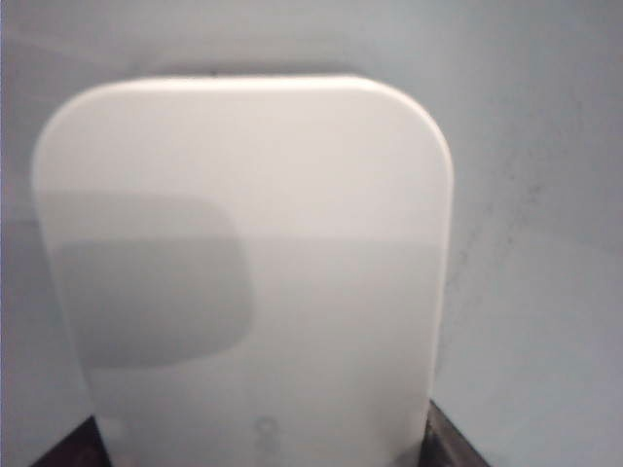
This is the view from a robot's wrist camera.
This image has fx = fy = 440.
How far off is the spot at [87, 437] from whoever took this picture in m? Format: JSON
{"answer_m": 0.082}
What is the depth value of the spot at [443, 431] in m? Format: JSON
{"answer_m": 0.086}
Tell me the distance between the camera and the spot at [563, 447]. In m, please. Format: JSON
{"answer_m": 0.144}
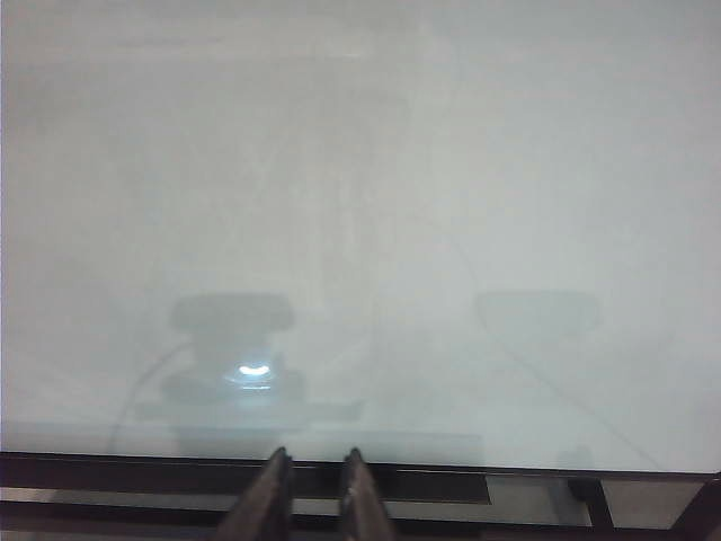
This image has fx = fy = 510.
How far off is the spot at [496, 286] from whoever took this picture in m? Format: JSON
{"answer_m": 0.320}
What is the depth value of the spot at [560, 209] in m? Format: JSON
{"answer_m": 0.303}
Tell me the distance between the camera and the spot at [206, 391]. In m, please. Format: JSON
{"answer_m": 0.353}
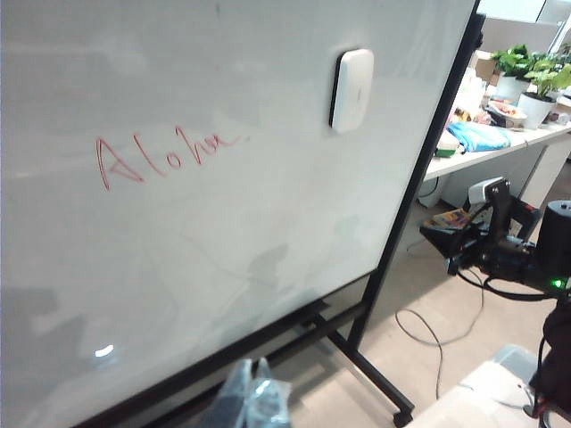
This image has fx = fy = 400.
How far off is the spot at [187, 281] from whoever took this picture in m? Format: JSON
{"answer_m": 0.667}
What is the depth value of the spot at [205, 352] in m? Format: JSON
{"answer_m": 0.813}
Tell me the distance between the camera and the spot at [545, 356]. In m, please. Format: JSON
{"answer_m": 0.513}
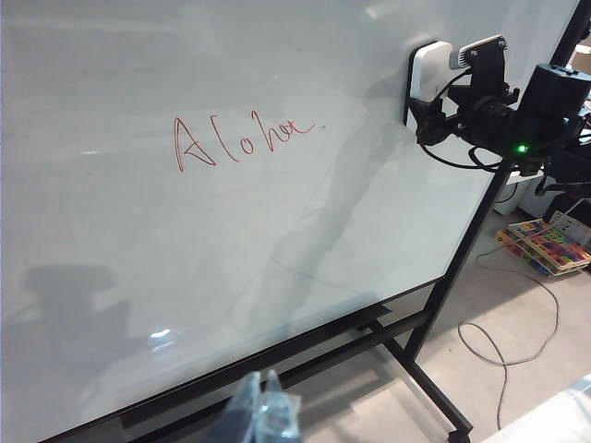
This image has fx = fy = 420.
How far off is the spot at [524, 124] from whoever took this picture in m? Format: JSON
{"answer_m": 0.476}
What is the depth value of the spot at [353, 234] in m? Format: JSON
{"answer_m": 0.775}
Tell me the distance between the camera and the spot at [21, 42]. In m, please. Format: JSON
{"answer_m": 0.350}
